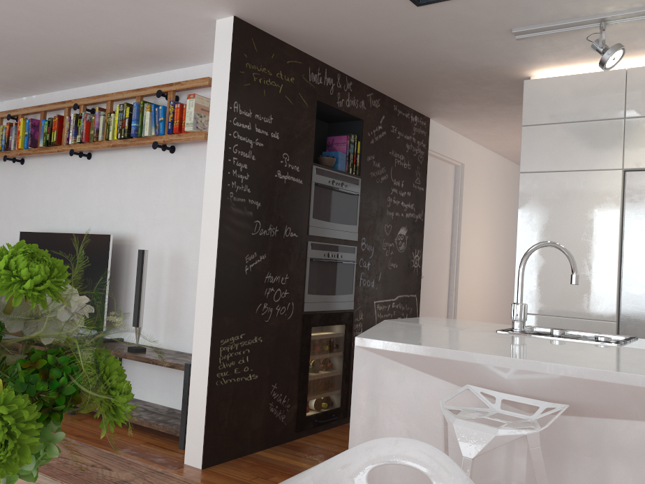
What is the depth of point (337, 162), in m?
4.403
